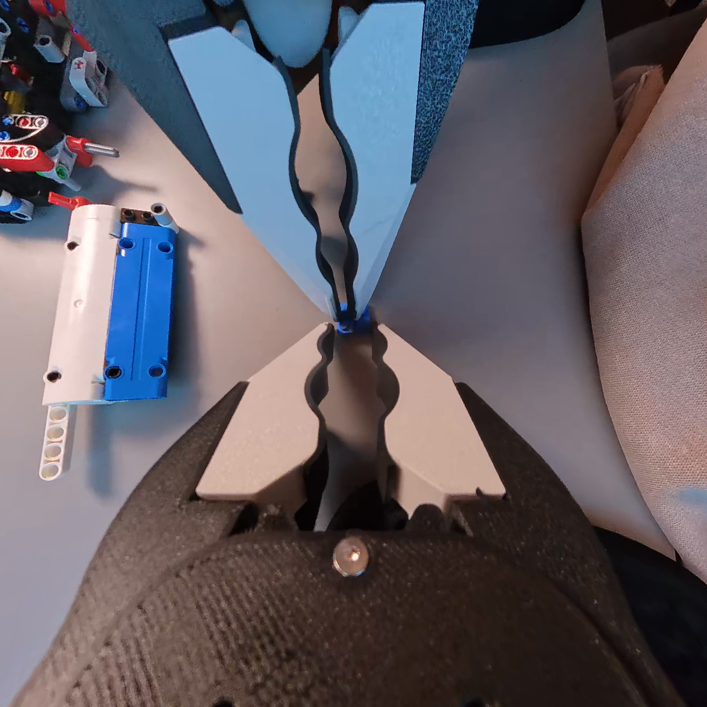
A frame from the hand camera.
Report the depth value at pixel column 440, row 422. Report lengths in inches. Round it. 3 inches
distance from camera to pixel column 308, row 301, in inches? Round it. 6 inches
Measure pixel column 304, row 78 to pixel column 80, row 590, straight line. Report lengths in inches. Round it. 7 inches
In terms of distance to the camera, which is greater: pixel column 80, row 590 or pixel column 261, row 221? pixel column 261, row 221
Which object lies further away from the lens, pixel column 649, row 520 or pixel column 304, row 78? pixel column 649, row 520
What depth would a depth sensor at the camera report for pixel column 447, row 227, in inches? Round it. 7 inches
